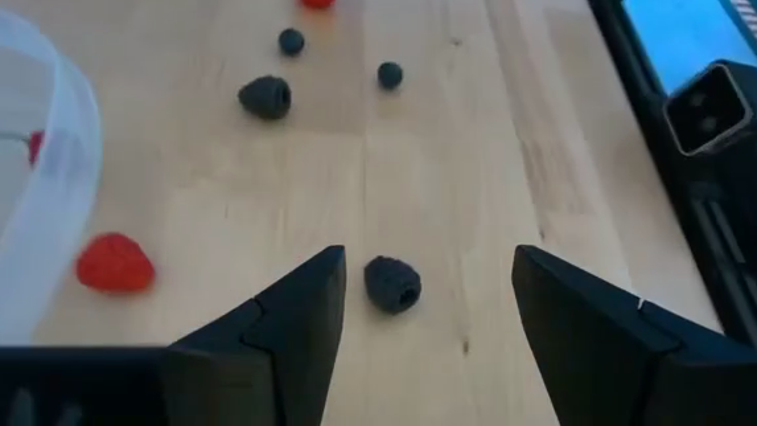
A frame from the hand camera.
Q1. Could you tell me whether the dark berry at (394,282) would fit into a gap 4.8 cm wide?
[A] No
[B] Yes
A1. [B] Yes

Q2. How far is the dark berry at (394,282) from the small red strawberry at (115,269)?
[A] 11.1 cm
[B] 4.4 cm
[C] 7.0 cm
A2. [A] 11.1 cm

